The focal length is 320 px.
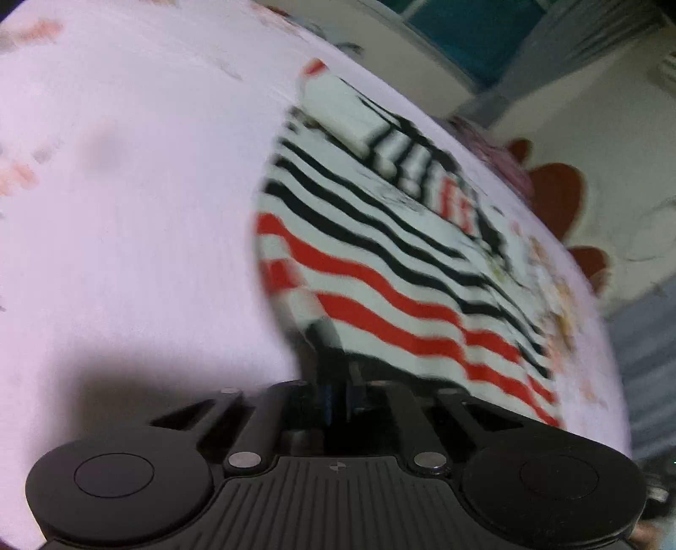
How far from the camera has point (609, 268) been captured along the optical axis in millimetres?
1045

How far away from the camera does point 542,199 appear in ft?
4.970

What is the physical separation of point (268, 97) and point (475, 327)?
27.3 cm

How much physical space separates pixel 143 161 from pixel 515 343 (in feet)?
1.143

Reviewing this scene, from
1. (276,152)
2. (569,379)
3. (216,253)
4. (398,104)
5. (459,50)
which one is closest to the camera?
(216,253)

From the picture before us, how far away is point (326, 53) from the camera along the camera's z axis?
44.2cm

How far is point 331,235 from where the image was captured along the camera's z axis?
7.60 inches

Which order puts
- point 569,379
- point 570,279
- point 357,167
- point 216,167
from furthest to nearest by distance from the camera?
point 570,279, point 569,379, point 357,167, point 216,167

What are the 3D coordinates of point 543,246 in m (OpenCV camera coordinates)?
(0.548, -0.124, 0.714)

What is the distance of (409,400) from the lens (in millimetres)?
89

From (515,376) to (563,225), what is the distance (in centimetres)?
156.5

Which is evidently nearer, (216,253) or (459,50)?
(216,253)

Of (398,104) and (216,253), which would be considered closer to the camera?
(216,253)

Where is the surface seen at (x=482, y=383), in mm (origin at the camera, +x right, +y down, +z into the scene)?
(111, 70, 221)

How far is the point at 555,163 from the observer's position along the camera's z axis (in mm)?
1486

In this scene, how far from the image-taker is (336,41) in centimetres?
119.5

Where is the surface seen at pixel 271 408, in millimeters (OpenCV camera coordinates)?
(-19, 32, 83)

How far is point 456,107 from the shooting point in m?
1.816

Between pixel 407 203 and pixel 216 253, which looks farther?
pixel 407 203

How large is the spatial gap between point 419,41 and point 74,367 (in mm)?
2222

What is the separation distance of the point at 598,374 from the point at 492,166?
987mm

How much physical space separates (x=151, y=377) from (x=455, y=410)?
0.337 feet

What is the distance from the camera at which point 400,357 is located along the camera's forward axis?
17.6 centimetres
